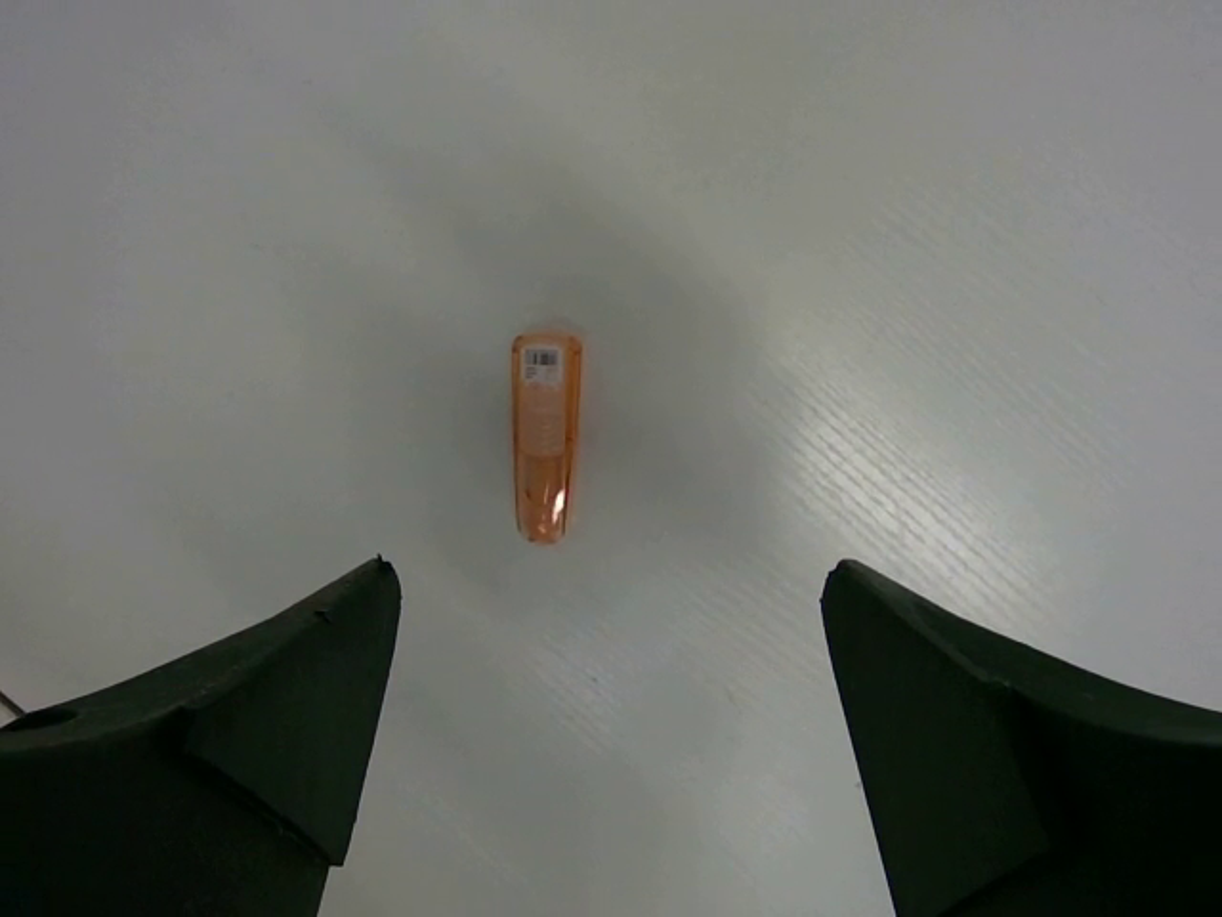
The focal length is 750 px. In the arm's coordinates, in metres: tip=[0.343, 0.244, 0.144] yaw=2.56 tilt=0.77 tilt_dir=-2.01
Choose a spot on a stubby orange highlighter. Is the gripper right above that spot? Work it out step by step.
Stubby orange highlighter: pixel (545, 363)
Spot straight below the gripper: (667, 483)
Gap right in the image ≈ -0.047 m
Gap up in the image ≈ 0.047 m
Image right, in the arm's axes = (cos(yaw), sin(yaw)) = (cos(2.56), sin(2.56)) = (-0.836, 0.549)
Image up, in the arm's axes = (-sin(yaw), cos(yaw)) = (-0.549, -0.836)
Move = gap right × image right + gap up × image up = -0.047 × (-0.836, 0.549) + 0.047 × (-0.549, -0.836) = (0.013, -0.065) m
Goal = tip + move = (0.343, 0.244) + (0.013, -0.065) = (0.356, 0.179) m
Distance to move = √(0.013² + (-0.065)²) = 0.066 m
Lined up (within 0.02 m)? 0.066 ≥ 0.02, so no
